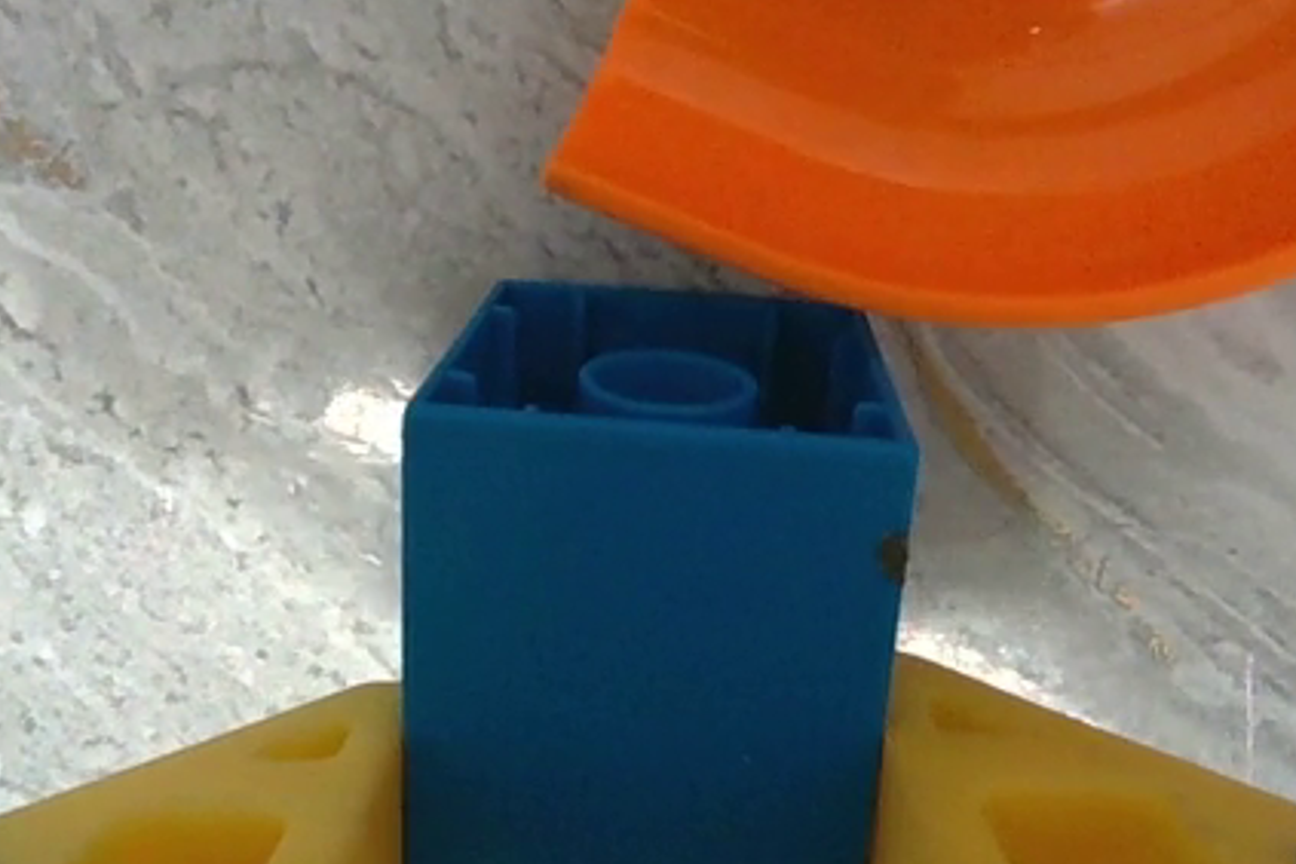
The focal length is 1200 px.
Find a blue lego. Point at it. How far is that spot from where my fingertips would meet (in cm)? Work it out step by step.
Where the fingertips would meet: at (630, 732), depth ≈ 9.3 cm
Blue lego: at (657, 485), depth ≈ 7.4 cm
Ahead = object depth − fingertip depth = 7.4 − 9.3 = -1.9 cm
Right of the fingertips ≈ 0.1 cm
Down from the fingertips ≈ -2.3 cm
Total distance = √(ahead² + right² + down²) = √((-1.9)² + 0.1² + (-2.3)²) = 3.0 cm
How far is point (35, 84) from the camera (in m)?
0.107
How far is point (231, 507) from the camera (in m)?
0.115
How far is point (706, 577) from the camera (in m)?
0.075
